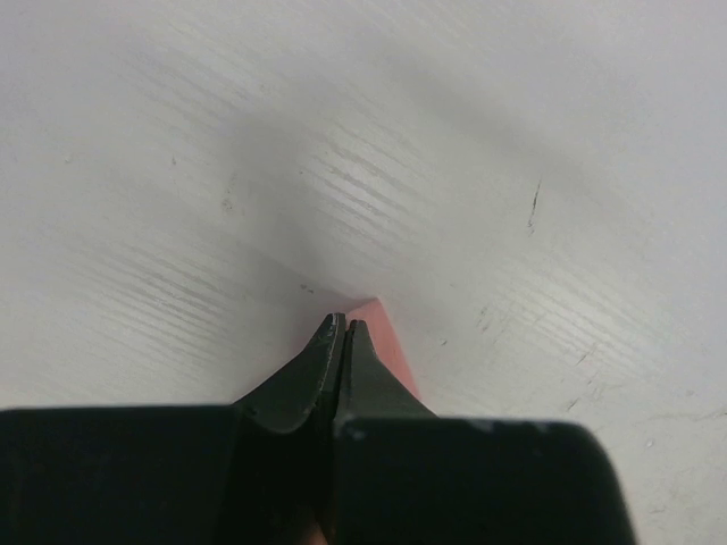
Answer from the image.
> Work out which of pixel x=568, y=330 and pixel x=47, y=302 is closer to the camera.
pixel x=47, y=302
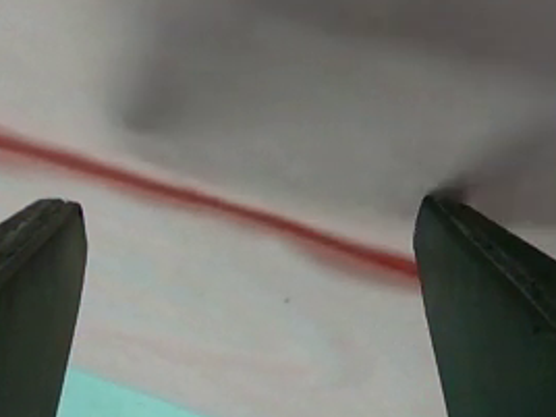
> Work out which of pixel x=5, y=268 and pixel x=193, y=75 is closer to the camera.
pixel x=5, y=268
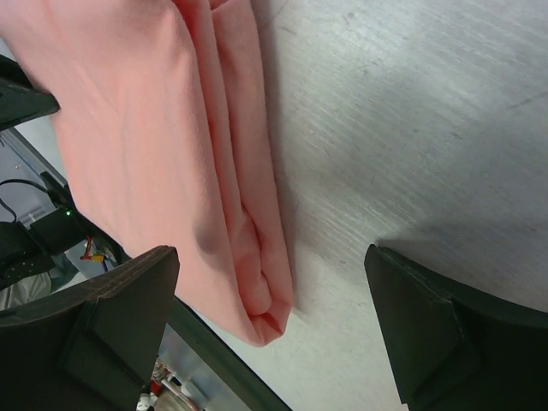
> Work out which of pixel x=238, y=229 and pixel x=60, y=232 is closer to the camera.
pixel x=238, y=229
